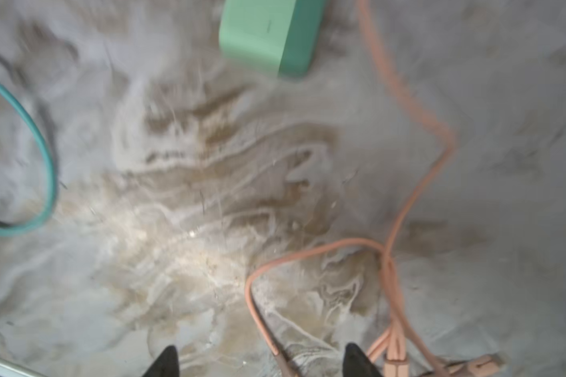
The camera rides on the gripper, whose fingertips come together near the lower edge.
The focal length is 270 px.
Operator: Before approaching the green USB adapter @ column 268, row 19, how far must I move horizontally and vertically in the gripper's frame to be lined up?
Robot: Right 0.1cm, up 10.5cm
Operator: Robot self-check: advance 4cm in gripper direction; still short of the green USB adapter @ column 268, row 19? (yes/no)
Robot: Yes
